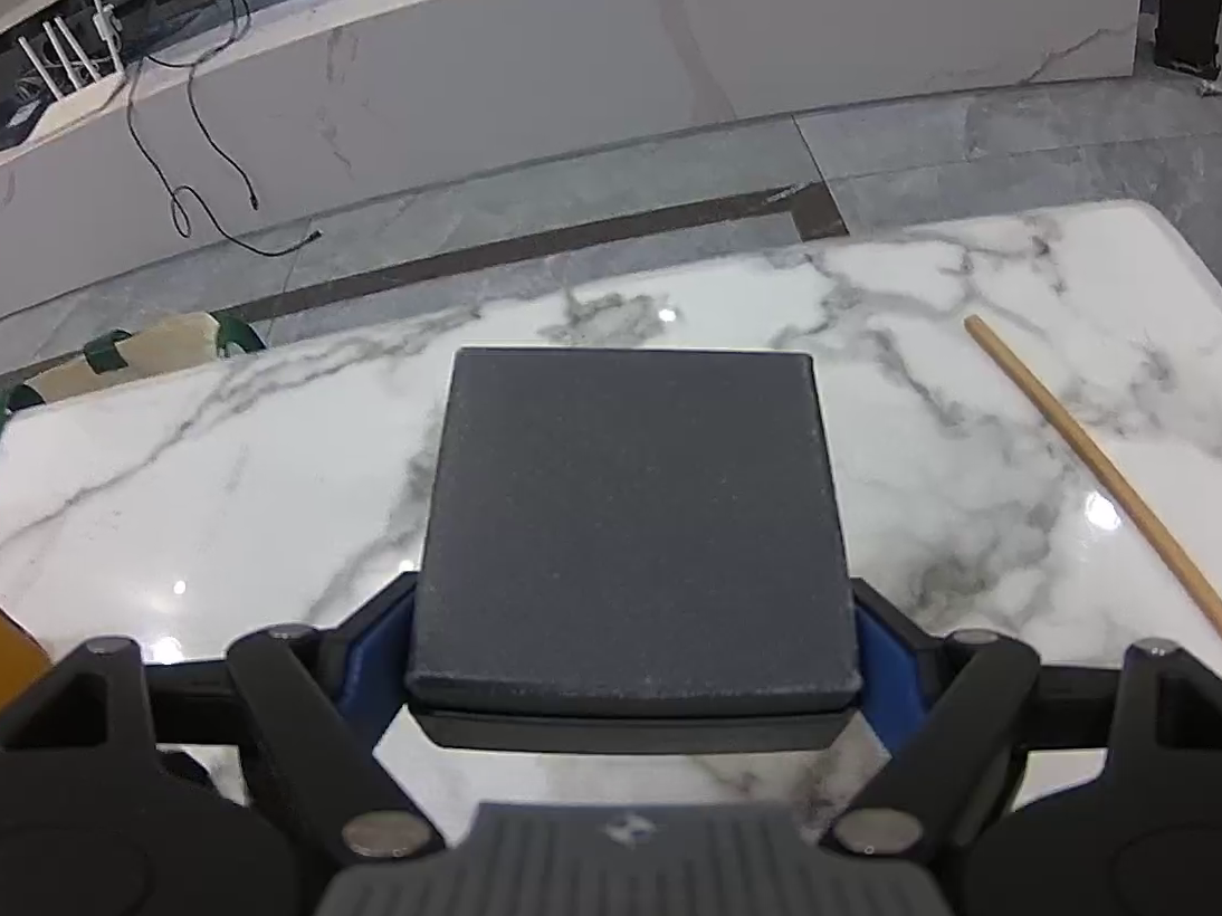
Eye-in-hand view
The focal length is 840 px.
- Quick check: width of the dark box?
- The dark box: about 2.5in.
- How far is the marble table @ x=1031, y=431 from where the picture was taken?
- Roughly 11.0in.
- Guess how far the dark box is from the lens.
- It's about 5.0in away.
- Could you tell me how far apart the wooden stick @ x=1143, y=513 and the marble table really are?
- Estimated: 2.1in.
